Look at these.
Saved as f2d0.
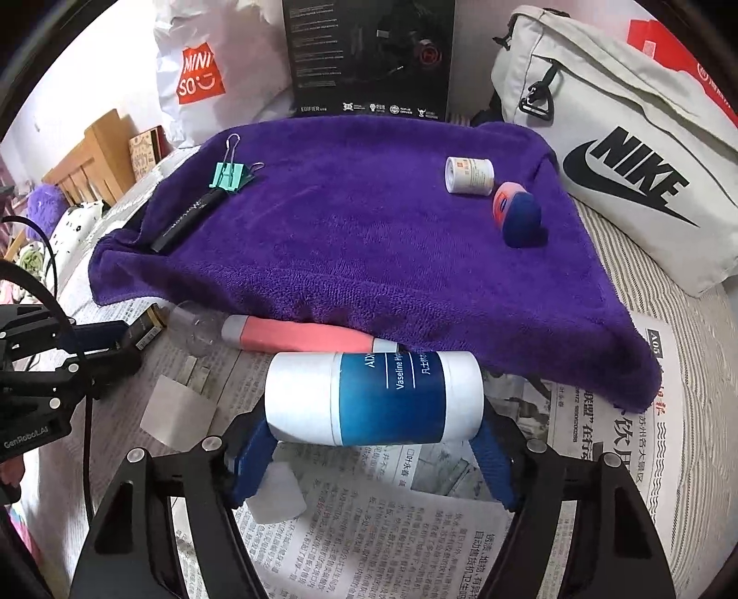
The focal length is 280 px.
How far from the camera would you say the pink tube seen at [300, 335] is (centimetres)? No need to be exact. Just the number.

13

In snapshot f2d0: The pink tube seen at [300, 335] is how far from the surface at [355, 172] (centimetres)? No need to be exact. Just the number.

16

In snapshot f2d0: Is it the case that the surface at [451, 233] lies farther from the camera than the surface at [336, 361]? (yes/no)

yes

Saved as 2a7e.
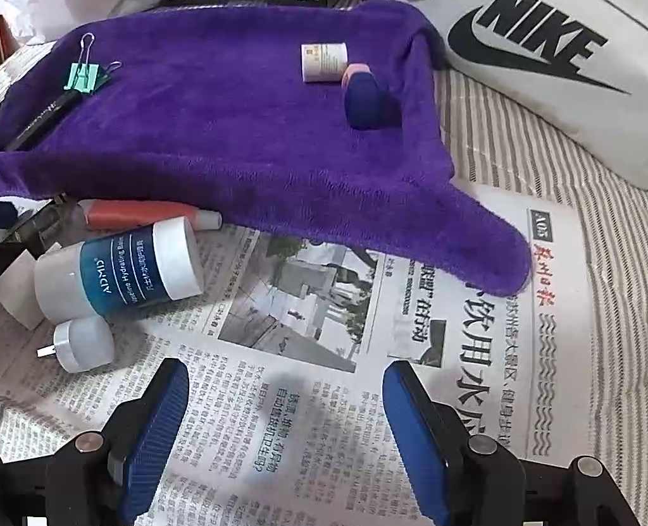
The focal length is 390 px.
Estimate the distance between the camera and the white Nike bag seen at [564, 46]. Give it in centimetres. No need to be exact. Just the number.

21

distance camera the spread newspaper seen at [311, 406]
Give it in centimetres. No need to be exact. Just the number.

15

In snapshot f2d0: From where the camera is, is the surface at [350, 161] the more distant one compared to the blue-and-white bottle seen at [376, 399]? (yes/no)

yes

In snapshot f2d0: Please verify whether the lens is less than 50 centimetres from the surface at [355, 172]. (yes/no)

yes

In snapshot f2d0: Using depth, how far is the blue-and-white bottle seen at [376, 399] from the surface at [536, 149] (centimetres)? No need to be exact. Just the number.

24

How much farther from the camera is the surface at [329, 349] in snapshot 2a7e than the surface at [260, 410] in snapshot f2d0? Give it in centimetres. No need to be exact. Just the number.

7

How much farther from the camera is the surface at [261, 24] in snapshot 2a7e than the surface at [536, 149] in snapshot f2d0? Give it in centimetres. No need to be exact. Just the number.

10

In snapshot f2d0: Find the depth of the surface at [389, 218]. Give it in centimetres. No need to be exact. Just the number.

18

